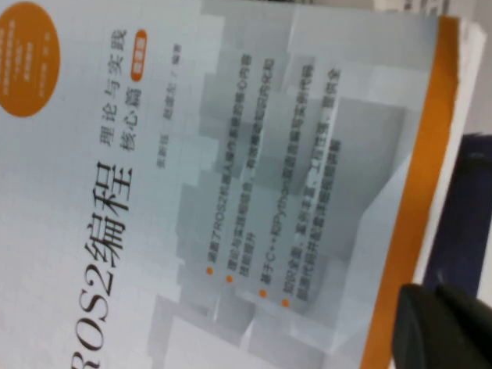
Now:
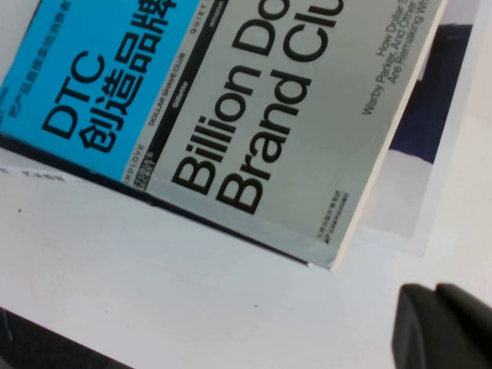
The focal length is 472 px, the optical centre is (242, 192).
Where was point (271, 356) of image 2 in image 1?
out of view
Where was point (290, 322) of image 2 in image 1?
out of view
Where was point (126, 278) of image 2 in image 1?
out of view
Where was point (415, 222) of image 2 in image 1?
out of view
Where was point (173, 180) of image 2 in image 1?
out of view
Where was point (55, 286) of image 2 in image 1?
out of view
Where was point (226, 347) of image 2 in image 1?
out of view
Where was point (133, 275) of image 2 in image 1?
out of view
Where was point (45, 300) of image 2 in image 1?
out of view
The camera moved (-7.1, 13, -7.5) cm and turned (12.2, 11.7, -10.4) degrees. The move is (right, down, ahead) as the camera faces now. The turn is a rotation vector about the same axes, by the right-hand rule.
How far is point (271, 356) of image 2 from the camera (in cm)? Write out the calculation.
In image 1: out of view, so can't triangulate
Depth by eye ~ 32.5 cm
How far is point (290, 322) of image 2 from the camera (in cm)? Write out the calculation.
In image 1: out of view, so can't triangulate
Depth by eye ~ 32.5 cm
